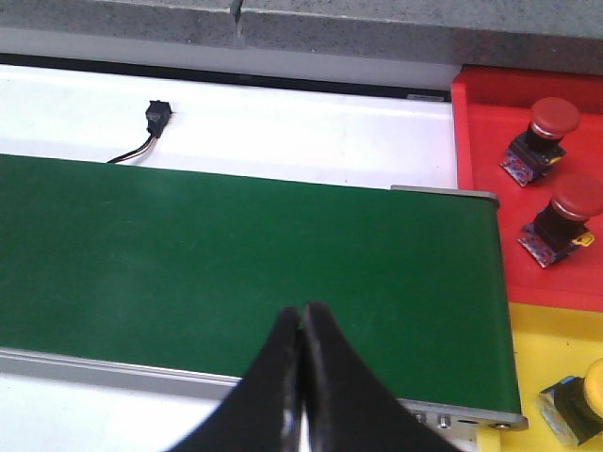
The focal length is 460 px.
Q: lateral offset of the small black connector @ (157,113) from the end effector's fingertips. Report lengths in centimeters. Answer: Left 14.8 centimeters.
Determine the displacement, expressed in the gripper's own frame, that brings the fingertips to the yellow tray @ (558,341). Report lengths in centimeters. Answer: Right 18.8 centimeters; down 13.9 centimeters; forward 19.6 centimeters.
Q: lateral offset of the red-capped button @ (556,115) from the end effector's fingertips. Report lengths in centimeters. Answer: Right 20.1 centimeters.
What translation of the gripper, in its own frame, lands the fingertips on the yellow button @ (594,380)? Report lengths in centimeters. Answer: Right 16.2 centimeters; down 10.9 centimeters; forward 11.7 centimeters.
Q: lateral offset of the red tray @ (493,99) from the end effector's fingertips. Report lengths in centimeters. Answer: Right 19.3 centimeters.
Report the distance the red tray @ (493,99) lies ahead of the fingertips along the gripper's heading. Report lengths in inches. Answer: Approximately 15.5 inches.
